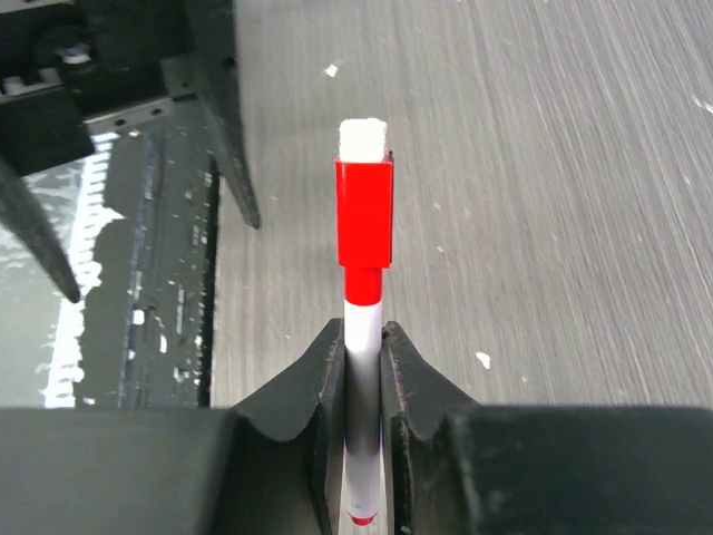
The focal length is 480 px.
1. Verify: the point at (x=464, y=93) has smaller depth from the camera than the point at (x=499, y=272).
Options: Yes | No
No
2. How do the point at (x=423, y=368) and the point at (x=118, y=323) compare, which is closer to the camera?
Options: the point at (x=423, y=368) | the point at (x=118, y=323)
the point at (x=423, y=368)
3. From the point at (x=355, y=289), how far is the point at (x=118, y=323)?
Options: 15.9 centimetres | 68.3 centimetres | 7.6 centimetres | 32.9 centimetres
32.9 centimetres
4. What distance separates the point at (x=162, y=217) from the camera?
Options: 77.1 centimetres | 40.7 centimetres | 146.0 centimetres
40.7 centimetres
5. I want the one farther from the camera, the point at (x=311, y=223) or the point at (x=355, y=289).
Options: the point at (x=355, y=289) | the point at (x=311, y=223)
the point at (x=311, y=223)
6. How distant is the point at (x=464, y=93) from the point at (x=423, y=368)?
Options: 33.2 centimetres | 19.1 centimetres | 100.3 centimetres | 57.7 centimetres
33.2 centimetres
